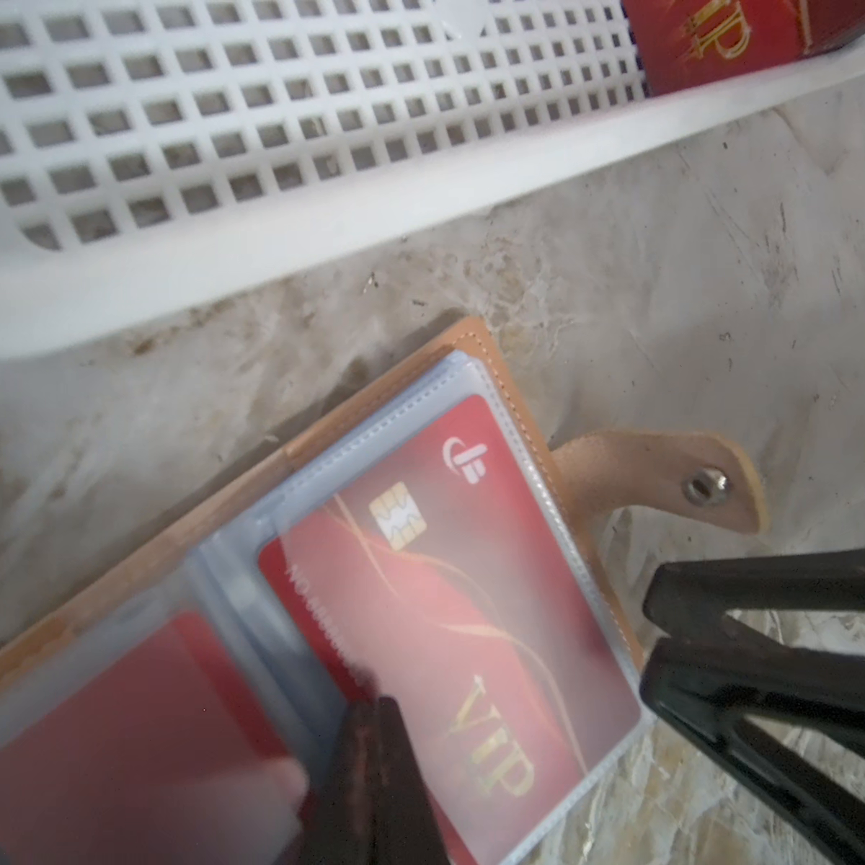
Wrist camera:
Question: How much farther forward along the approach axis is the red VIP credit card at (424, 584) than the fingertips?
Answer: 0.013 m

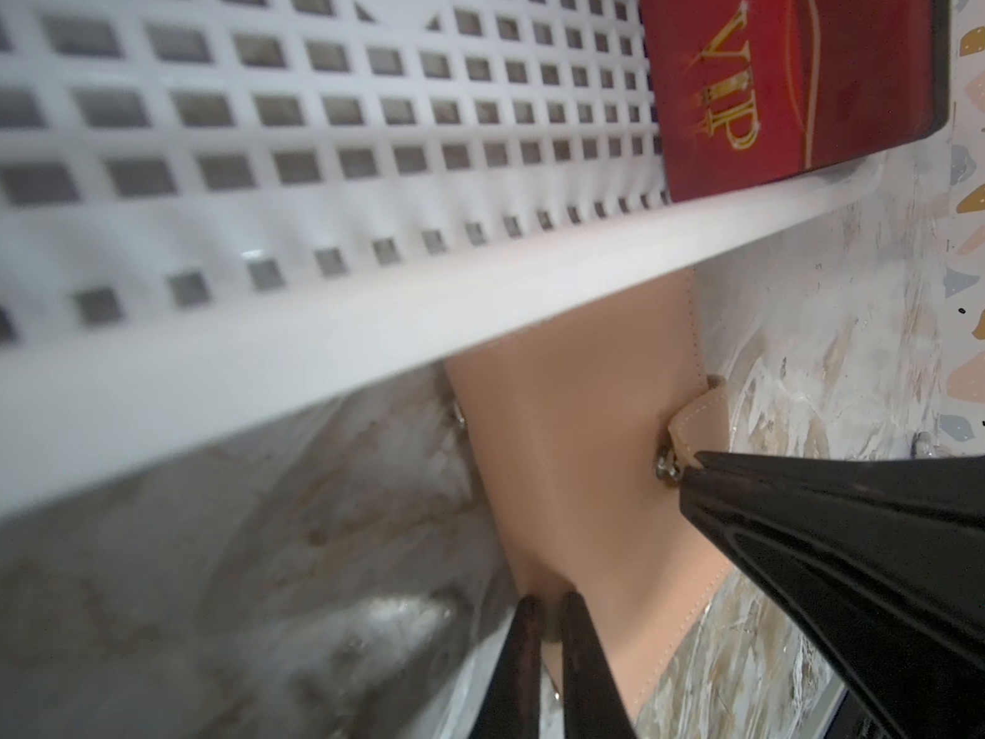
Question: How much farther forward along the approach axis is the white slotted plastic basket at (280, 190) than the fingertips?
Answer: 0.010 m

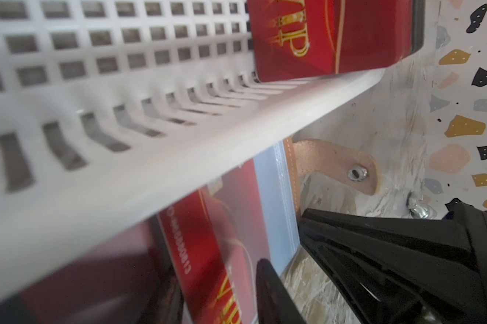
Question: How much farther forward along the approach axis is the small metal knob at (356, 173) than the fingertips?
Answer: 0.045 m

